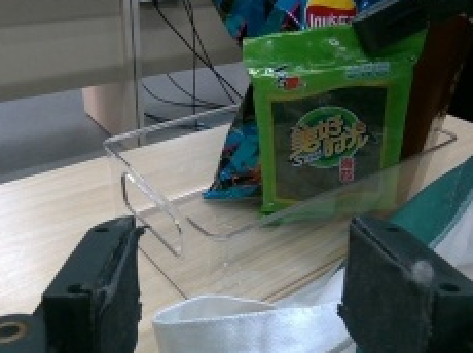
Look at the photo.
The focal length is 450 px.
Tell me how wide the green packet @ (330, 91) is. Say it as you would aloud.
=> Eleven centimetres.
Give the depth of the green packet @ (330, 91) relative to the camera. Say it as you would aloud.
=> Thirty-one centimetres.
